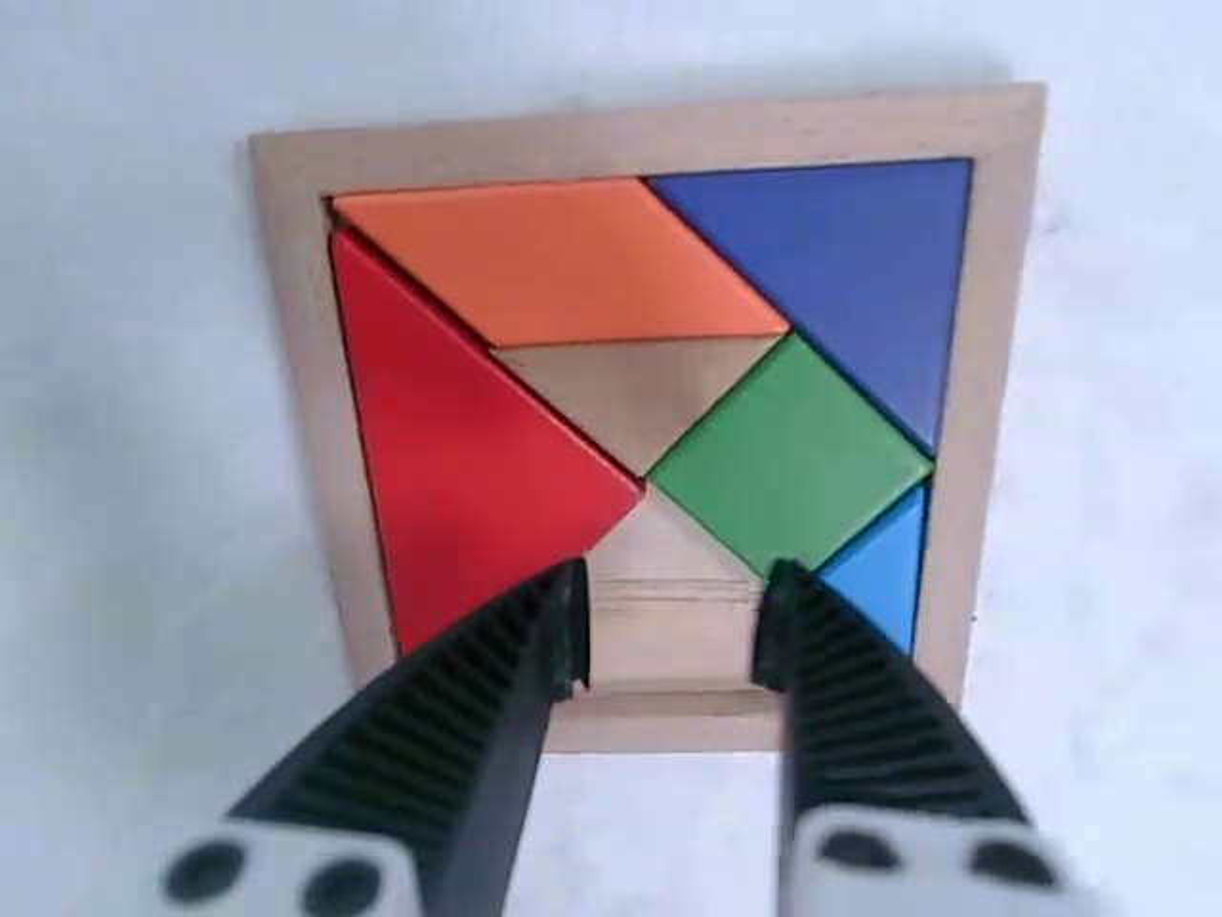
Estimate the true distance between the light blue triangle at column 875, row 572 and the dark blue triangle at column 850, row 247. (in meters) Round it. 0.06 m
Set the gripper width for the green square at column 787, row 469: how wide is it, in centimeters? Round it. 3 cm
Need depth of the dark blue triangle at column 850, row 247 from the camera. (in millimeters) 133 mm
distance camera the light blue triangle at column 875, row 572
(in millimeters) 153 mm
